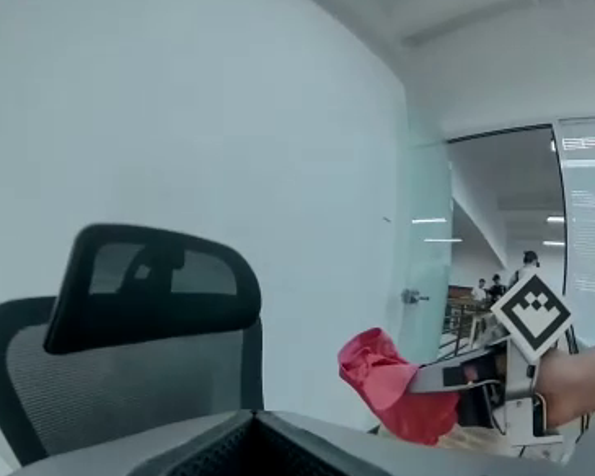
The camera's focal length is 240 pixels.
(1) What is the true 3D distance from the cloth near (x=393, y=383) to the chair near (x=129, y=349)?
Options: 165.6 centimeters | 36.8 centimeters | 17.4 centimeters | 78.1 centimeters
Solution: 36.8 centimeters
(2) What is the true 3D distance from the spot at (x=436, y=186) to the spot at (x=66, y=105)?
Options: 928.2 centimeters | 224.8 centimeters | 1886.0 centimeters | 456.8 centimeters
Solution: 224.8 centimeters
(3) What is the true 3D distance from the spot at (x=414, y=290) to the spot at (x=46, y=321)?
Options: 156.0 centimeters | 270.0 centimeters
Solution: 156.0 centimeters
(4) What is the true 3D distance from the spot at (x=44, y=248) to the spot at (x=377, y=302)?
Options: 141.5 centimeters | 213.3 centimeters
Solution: 141.5 centimeters
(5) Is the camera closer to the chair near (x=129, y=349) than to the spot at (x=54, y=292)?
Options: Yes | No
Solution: Yes
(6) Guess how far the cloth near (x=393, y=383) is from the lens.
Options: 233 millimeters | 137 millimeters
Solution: 233 millimeters
